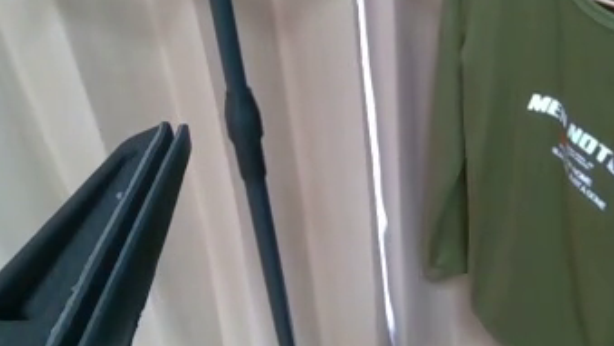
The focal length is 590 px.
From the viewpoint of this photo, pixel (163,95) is 77.6 cm away.
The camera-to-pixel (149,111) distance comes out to 79.6 cm.
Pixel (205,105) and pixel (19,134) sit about 25.5 cm from each other.
